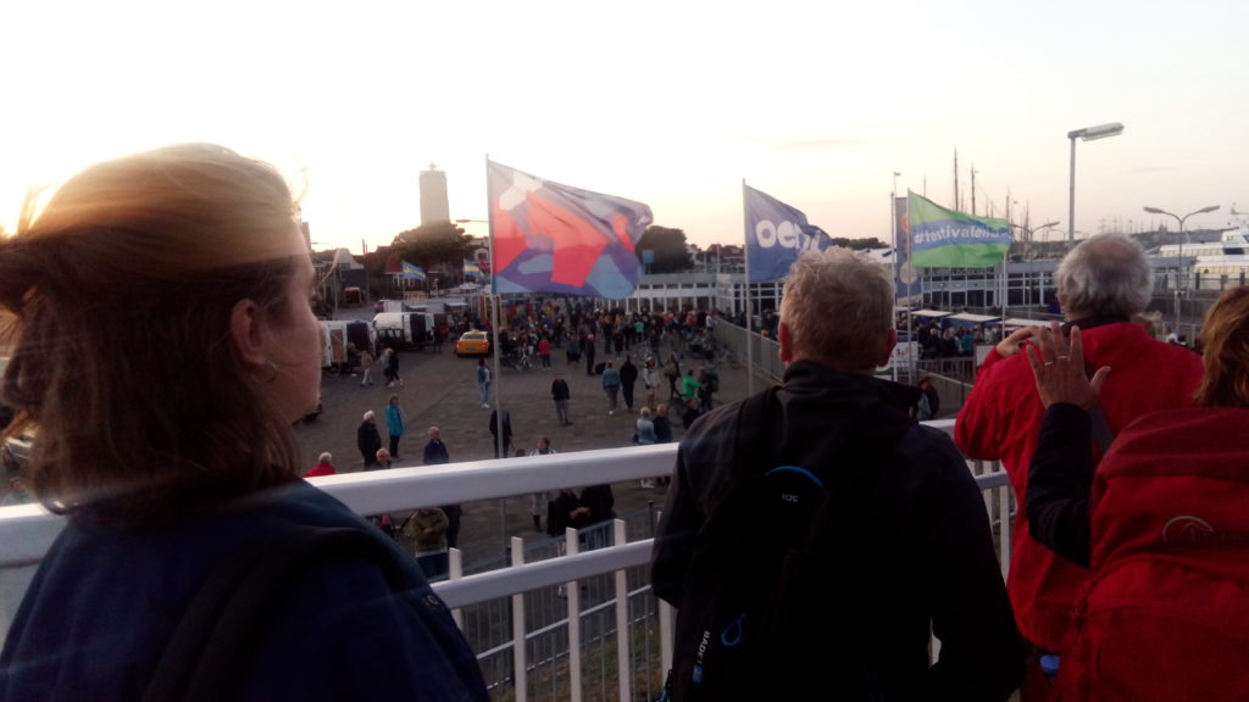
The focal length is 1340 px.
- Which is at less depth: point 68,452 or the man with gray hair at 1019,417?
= point 68,452
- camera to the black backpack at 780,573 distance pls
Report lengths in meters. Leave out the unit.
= 2.21
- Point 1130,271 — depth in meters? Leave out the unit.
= 2.45
